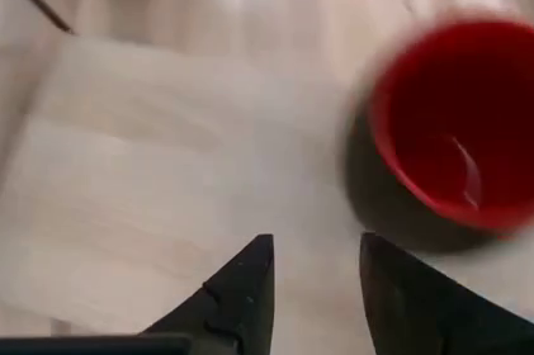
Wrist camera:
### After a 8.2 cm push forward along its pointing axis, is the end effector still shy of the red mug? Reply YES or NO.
YES

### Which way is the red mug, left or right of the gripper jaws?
right

